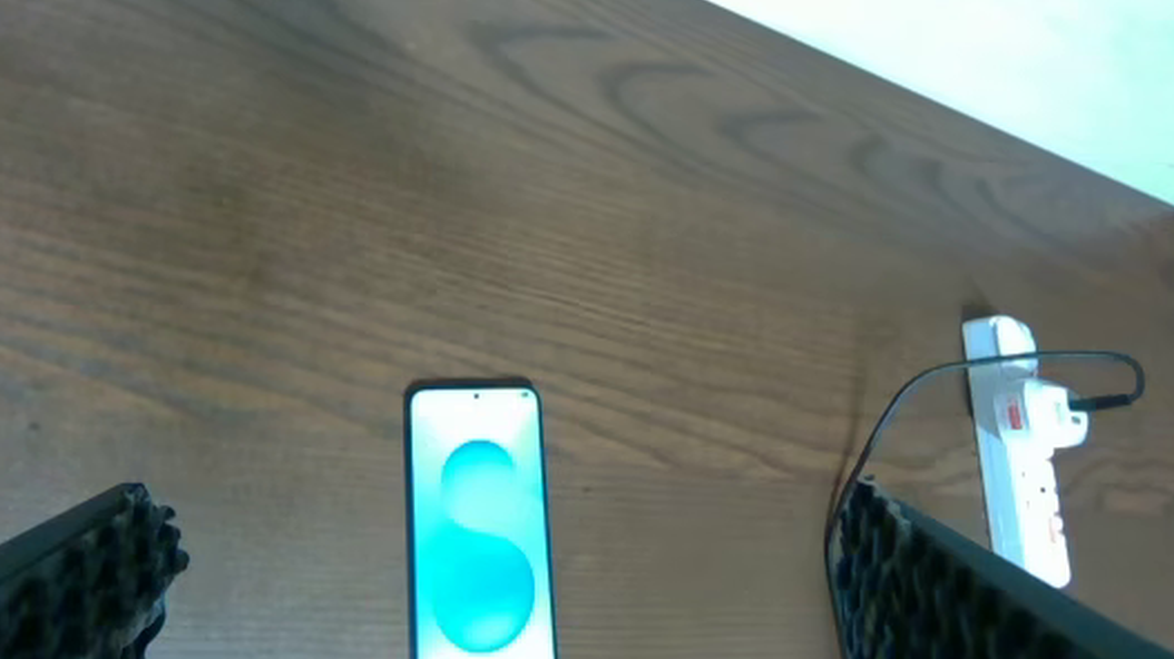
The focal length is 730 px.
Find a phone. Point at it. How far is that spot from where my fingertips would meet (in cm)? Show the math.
Where the fingertips would meet: at (506, 535), depth: about 9.5 cm
Phone: at (475, 466), depth: about 37.0 cm
Ahead = object depth - fingertip depth = 37.0 - 9.5 = 27.5 cm
Right of the fingertips: about -1.9 cm
Down from the fingertips: about 6.2 cm
Distance = sqrt(ahead^2 + right^2 + down^2) = sqrt(27.5^2 + (-1.9)^2 + 6.2^2) = 28.3 cm
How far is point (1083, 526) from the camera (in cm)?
60.3
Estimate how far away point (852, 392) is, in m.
0.52
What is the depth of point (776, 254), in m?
0.52
